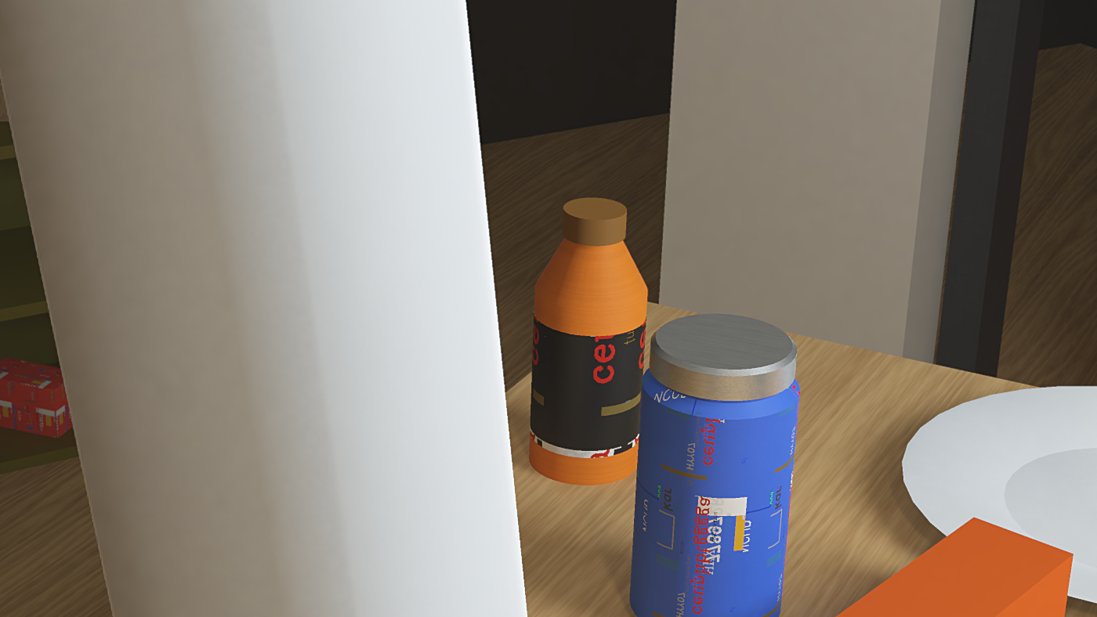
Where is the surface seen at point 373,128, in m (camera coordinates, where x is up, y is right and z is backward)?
(0.028, -0.027, -0.342)

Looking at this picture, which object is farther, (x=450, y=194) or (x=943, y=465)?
(x=943, y=465)

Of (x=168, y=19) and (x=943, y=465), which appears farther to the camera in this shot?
(x=943, y=465)

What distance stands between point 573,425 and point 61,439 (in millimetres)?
2030

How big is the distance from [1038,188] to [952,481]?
3.13 metres

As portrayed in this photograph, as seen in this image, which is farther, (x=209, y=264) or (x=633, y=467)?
(x=633, y=467)

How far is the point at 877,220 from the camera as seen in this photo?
8.674 ft

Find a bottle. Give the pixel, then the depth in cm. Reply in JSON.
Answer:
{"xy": [588, 351], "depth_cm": 102.5}

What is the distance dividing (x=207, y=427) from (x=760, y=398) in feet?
1.76

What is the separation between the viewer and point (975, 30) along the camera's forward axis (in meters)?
2.66

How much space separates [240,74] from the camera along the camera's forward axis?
329 millimetres

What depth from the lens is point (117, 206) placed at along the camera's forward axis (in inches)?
13.46

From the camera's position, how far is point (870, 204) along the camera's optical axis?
2.64m

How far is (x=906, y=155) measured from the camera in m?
2.60

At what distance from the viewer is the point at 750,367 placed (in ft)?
2.86

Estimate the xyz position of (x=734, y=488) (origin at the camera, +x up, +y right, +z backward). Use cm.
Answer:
(-7.3, 7.6, -88.6)

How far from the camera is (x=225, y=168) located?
1.101ft

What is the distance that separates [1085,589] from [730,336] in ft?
0.66
